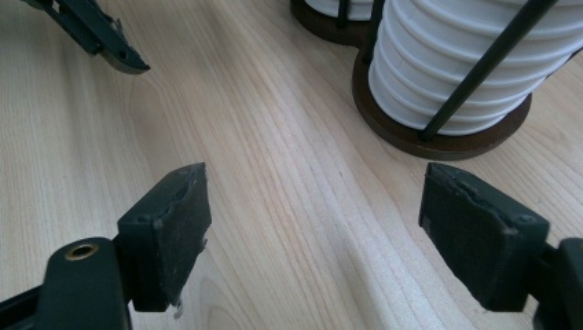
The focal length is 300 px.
Q: Tell me the distance from the viewpoint to the spot at (336, 223). Report lengths in mm. No need to be exact. Just the number.
A: 167
Q: Depth of the spot at (136, 200) from the viewer, in mm? No need to be exact. Just the number.
A: 182
Q: What's the camera's distance to the spot at (297, 250), in mm? No need to be exact. Just the number.
A: 163
Q: Could you estimate how far the spot at (323, 184) is from the camera, in mm? No need to be exact. Just the number.
A: 177
Q: Tell me which of the spot at (151, 124) and the spot at (414, 215) sits nearer to the lens.
A: spot at (414, 215)
